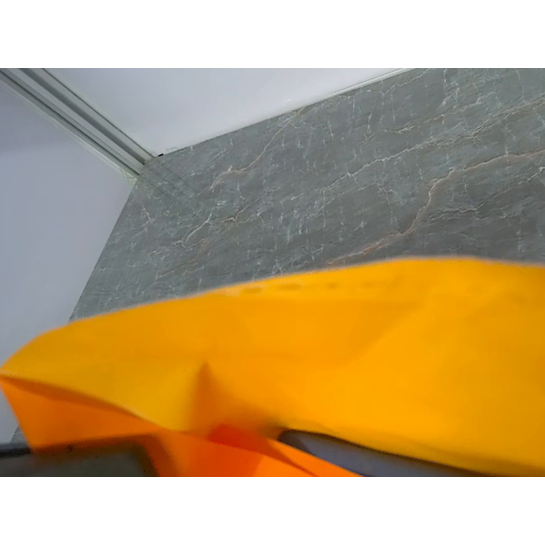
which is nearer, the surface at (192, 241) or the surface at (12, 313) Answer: The surface at (192, 241), I think.
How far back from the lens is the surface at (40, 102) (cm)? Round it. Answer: It's about 68 cm away.
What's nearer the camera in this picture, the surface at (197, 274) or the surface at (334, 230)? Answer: That's the surface at (334, 230).
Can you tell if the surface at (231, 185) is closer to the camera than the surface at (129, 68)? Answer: yes
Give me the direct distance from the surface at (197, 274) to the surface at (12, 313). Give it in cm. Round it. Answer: 26 cm or so.
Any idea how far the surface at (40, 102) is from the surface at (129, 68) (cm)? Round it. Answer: 15 cm or so.
